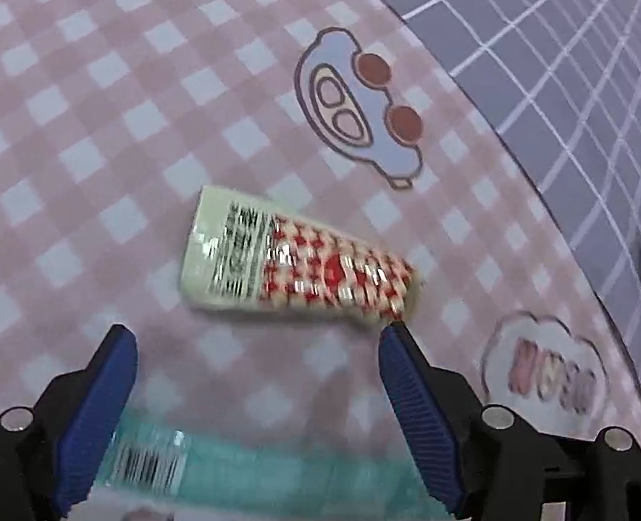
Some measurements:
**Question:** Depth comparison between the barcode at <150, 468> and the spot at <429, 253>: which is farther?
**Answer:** The spot at <429, 253>

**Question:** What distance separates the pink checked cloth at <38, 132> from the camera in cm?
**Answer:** 11.8 cm

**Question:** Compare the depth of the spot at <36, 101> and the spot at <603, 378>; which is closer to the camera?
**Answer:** The spot at <36, 101>

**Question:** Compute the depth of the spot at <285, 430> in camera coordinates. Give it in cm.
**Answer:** 13.5 cm

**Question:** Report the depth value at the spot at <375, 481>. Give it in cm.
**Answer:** 13.9 cm

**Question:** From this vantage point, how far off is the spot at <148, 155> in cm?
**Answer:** 13.2 cm

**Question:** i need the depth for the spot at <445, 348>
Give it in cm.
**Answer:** 16.2 cm

